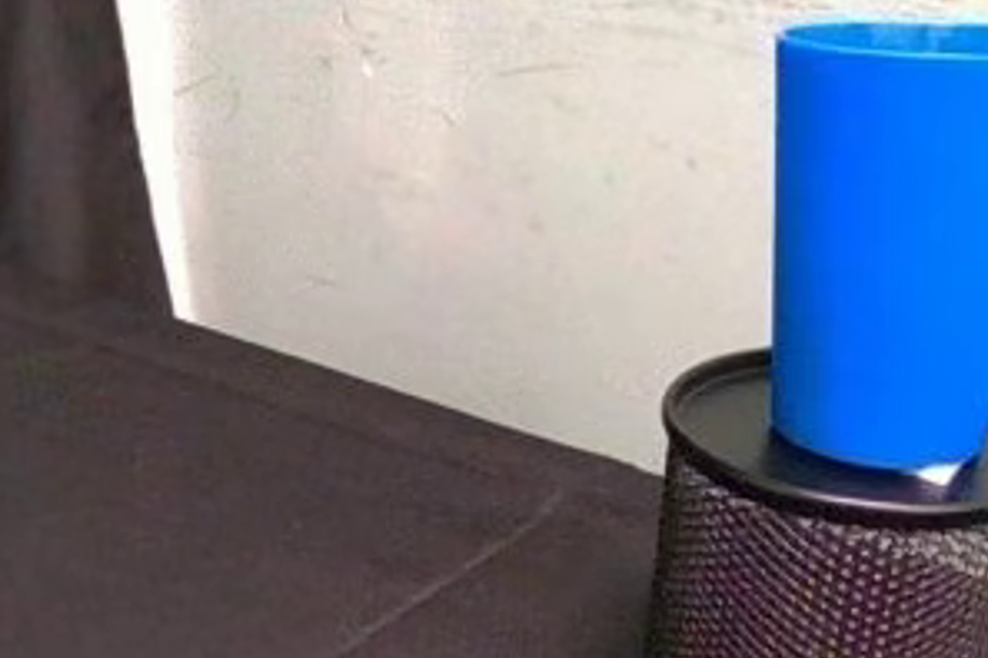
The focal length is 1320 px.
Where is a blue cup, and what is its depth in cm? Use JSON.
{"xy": [936, 144], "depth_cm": 23.1}
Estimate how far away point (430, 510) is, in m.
0.460
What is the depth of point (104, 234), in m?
0.977
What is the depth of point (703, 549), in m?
0.280
